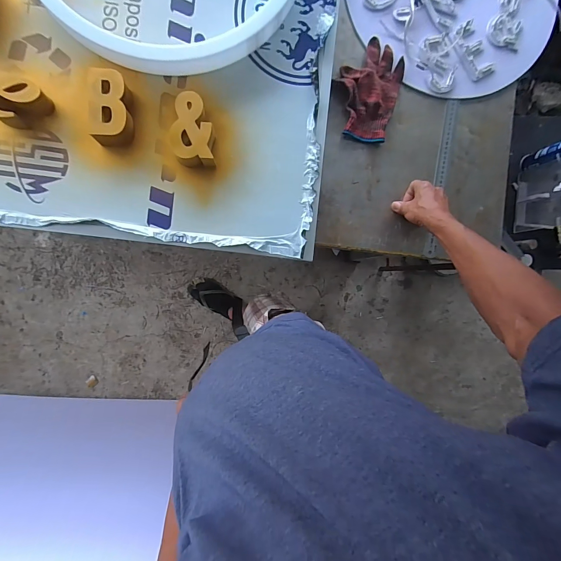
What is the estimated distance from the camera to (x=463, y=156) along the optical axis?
64.8 centimetres

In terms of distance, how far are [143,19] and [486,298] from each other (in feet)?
2.384

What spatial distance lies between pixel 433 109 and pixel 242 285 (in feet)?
3.098

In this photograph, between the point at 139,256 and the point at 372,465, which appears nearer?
the point at 372,465

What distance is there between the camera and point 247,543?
8.05 inches

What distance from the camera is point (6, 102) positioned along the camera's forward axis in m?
0.512

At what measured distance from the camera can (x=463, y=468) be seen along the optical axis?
6.43 inches

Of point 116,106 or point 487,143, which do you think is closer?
point 116,106

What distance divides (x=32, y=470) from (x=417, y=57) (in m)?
1.768

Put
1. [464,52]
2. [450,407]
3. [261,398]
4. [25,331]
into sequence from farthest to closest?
[450,407], [25,331], [464,52], [261,398]

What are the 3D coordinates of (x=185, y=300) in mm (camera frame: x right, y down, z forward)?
(-403, 85, 1342)

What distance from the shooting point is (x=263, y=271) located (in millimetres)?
1374

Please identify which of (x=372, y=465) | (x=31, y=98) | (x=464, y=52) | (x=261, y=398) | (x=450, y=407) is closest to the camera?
(x=372, y=465)

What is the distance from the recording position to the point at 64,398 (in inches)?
50.56

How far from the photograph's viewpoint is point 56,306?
1.288 meters

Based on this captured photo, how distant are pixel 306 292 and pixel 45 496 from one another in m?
1.273

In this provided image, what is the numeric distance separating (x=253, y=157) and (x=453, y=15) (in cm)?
49.5

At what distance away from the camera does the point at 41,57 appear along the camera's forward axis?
0.550 meters

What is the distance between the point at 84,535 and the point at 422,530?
5.404ft

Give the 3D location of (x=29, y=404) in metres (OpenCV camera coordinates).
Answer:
(-0.955, 0.471, 1.198)

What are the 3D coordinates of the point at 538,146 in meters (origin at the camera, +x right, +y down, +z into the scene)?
(0.690, -0.358, 0.842)

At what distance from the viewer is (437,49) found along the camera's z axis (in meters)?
0.627

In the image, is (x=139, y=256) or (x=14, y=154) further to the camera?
(x=139, y=256)
